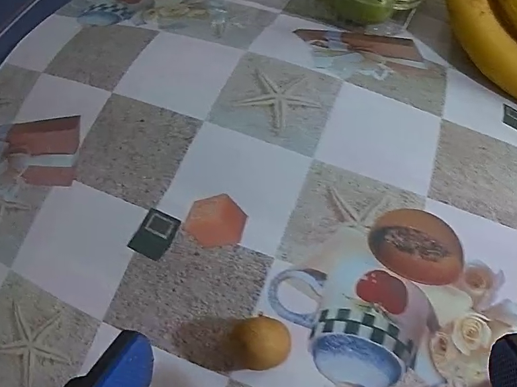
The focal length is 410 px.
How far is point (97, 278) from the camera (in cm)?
18.1
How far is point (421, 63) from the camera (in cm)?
28.2
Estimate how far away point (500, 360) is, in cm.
10.2
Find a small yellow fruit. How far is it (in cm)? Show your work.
Position in the image: (261, 338)
Edges: (235, 351), (289, 333)
Apparent size = √((289 − 235)² + (351 − 333)²) = 57 px
True size ≈ 2.3 cm
Depth = focal length × true size / apparent size = 410 × 2.3 / 57 = 16.5 cm
